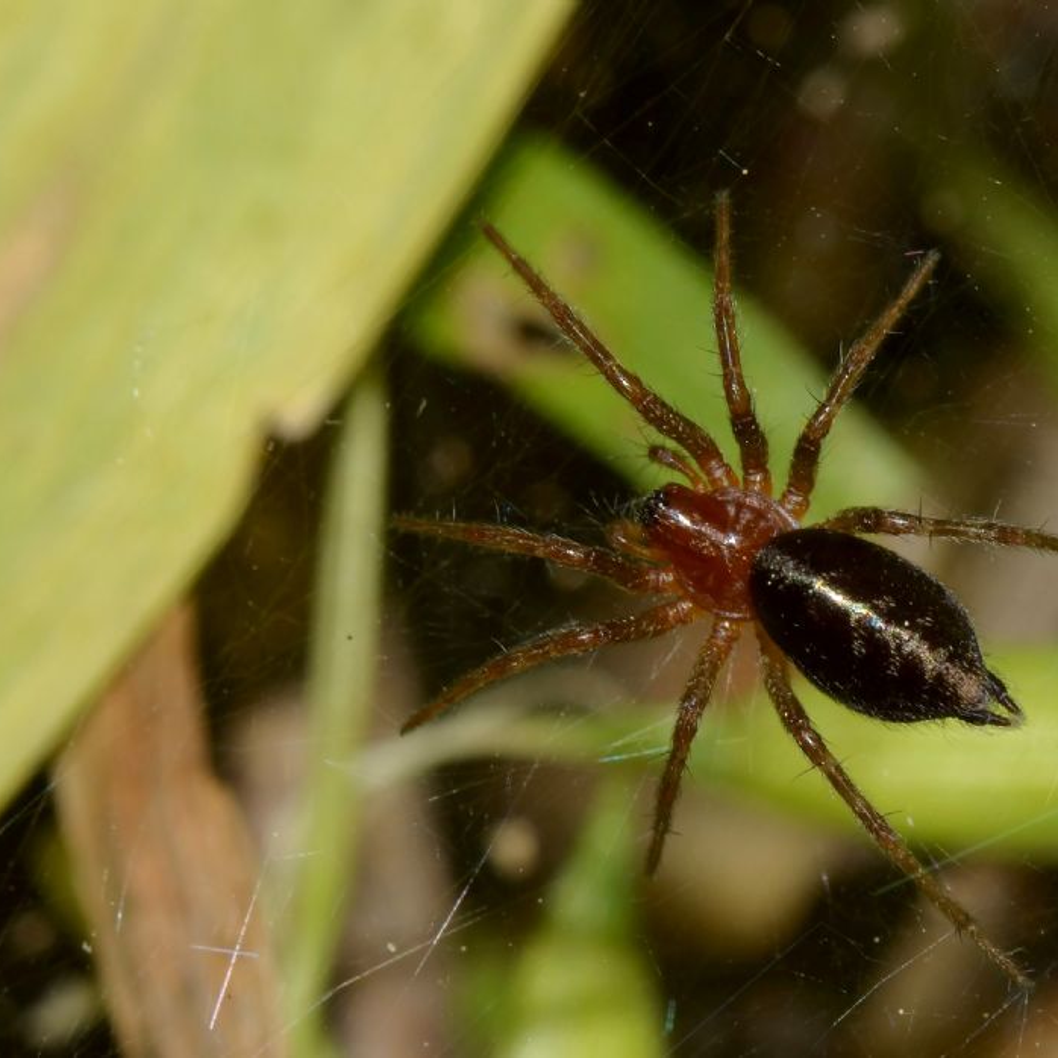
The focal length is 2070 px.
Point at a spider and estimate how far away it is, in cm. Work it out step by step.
Position in the image: (773, 572)
Edges: (487, 237), (1028, 981)
Span in the image = √((1028 - 487)² + (981 - 237)²) = 920 px
Actual span ≈ 1.6 cm
Distance = focal length × actual span / span in the image = 2070 × 1.6 / 920 = 3.6 cm
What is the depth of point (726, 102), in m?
0.037
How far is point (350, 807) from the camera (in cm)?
3.7
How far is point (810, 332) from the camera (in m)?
0.037
